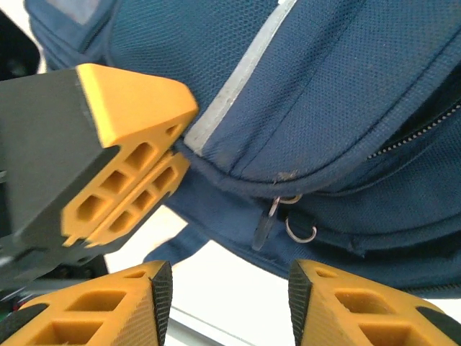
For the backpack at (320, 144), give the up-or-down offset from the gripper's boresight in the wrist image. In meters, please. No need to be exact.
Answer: 0.04 meters up
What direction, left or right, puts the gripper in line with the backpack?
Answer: Right
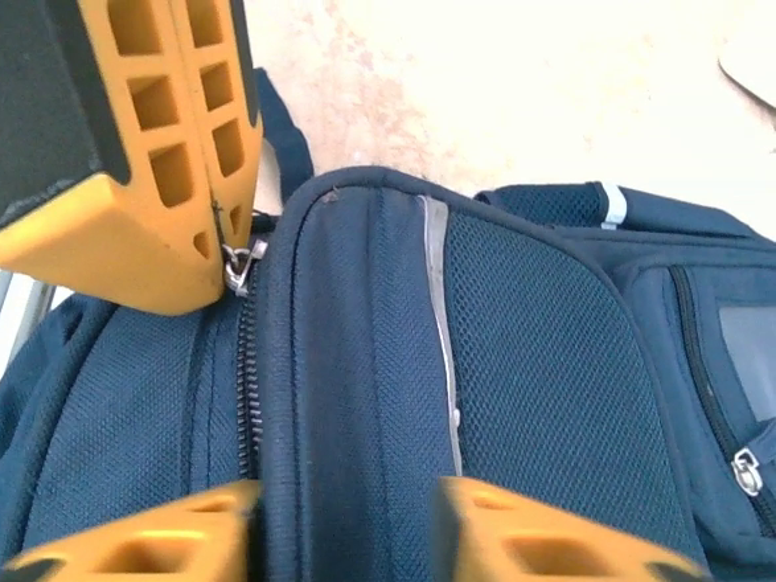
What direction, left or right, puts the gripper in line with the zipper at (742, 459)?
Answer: Right
